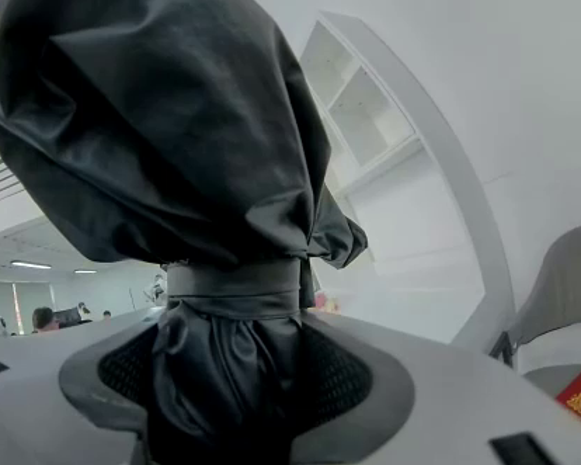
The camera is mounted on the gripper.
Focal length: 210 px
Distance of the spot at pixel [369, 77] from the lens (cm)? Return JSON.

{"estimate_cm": 73.2}

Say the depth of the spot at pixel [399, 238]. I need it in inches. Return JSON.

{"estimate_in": 42.9}

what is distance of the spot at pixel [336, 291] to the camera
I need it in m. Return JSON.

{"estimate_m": 1.320}

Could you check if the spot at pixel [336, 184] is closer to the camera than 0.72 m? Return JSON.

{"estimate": false}

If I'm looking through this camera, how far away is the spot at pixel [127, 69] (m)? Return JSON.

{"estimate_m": 0.043}

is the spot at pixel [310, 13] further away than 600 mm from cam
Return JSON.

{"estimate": true}

